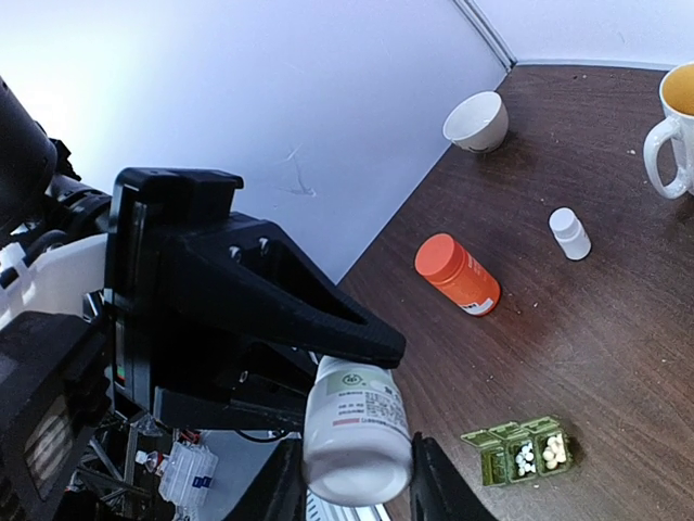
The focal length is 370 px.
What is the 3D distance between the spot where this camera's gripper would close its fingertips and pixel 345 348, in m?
0.033

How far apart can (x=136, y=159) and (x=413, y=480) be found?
0.652m

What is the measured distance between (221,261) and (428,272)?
29.5 cm

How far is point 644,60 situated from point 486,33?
13.82 inches

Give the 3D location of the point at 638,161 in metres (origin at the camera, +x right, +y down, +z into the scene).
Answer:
(0.350, -0.118, 0.346)

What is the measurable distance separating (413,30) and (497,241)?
1.504 ft

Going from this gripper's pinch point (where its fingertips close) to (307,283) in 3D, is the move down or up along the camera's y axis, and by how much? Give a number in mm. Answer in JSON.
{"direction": "up", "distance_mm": 44}

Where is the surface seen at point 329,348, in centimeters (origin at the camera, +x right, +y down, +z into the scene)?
(-0.7, 2.8, 11.0)

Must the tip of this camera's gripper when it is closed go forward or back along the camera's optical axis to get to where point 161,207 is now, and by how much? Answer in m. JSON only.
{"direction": "forward", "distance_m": 0.020}

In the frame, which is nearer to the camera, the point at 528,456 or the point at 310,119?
the point at 528,456

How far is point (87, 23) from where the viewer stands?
0.422 metres

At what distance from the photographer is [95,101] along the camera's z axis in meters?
0.484

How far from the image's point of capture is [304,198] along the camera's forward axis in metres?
0.690

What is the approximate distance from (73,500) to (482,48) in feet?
12.073

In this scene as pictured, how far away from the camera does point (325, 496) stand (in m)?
0.081

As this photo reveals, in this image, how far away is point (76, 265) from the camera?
0.324ft

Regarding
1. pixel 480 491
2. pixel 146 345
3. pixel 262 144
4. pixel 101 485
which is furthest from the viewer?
pixel 101 485

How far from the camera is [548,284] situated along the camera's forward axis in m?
0.375

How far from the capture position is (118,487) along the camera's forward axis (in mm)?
2420

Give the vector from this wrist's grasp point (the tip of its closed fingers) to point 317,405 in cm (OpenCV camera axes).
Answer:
(-1.1, -1.4, 0.3)

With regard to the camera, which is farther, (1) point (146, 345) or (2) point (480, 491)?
(2) point (480, 491)

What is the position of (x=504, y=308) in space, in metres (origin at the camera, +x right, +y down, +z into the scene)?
(0.179, 0.060, 0.406)

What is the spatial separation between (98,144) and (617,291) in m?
0.776

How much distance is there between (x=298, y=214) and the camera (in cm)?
69.9

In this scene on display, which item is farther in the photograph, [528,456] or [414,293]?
[414,293]

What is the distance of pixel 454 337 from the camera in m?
0.438

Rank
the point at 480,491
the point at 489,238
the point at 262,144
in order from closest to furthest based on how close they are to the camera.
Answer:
the point at 480,491
the point at 489,238
the point at 262,144
